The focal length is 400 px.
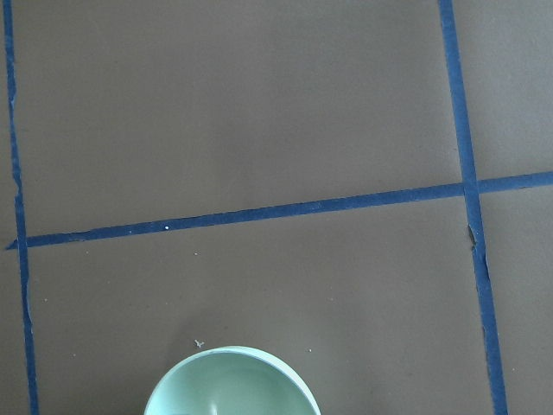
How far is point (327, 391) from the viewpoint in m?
0.325

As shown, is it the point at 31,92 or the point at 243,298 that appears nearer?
the point at 243,298

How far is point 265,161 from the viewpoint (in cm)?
33.9

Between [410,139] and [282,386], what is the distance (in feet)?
0.725

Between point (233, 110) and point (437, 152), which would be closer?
point (437, 152)

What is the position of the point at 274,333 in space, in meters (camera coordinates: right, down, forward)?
(-0.002, 0.107, 0.334)

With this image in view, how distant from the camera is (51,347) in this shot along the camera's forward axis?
0.371 meters

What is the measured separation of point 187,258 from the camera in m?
0.349

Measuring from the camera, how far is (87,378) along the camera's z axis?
0.363 metres

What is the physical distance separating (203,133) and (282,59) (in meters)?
0.093

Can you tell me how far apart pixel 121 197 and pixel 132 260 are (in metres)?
0.058

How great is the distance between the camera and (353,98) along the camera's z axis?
326mm

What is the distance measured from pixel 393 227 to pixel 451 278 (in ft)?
0.192

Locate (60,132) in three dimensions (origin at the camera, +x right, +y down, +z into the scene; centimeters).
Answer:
(-20.3, -6.9, 37.5)

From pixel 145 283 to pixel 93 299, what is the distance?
5.4 cm

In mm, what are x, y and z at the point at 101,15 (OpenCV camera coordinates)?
(-163, -178, 371)

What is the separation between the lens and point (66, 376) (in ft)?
1.205

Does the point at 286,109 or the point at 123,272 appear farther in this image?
the point at 123,272

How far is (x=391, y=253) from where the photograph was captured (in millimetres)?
318

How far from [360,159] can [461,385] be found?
7.54 inches

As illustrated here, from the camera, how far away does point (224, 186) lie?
34.5 centimetres
